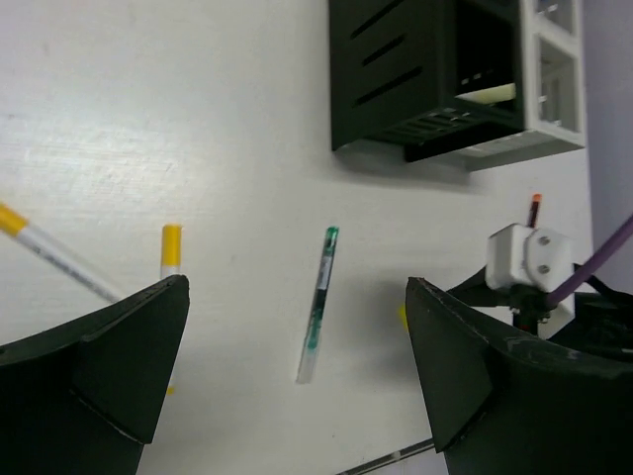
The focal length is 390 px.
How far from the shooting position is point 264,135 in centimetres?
33.3

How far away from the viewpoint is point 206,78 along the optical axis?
308 millimetres

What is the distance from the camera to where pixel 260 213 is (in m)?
0.328

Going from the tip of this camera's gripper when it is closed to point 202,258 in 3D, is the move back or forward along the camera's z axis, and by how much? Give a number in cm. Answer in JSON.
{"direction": "forward", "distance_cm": 15.1}

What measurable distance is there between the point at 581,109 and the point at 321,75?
25.4 centimetres

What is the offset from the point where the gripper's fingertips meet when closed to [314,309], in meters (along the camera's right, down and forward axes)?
(0.010, 0.044, 0.201)

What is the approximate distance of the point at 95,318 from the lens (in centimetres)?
9.9

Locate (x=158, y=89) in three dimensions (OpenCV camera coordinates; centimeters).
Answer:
(-11.2, -11.3, 28.8)

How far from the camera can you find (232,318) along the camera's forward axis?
0.312 m

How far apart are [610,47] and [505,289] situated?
27.54 inches

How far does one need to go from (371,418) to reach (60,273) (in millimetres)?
303

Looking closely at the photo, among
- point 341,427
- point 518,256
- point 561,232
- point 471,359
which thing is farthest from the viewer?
point 561,232

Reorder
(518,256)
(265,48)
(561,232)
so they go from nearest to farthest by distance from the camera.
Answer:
(518,256)
(265,48)
(561,232)

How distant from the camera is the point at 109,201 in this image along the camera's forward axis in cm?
26.8

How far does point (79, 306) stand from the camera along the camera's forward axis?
0.255 m

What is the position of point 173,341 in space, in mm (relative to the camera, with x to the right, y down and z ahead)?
(-47, 35, 134)

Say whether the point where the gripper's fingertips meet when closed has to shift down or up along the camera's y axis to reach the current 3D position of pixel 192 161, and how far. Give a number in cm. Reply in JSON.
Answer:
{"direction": "up", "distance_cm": 7.8}

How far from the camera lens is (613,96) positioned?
0.670 metres

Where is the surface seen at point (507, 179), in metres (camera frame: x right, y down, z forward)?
(0.272, -0.084, 0.527)

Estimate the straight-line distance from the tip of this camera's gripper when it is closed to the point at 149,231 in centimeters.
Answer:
17.3

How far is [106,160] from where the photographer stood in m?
0.268

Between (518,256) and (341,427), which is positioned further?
(341,427)

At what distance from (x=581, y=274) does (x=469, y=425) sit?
18.5cm

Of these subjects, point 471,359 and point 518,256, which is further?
point 518,256

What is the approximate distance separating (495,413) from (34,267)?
0.884 feet

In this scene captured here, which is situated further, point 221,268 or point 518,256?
point 221,268

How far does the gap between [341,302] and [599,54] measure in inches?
27.73
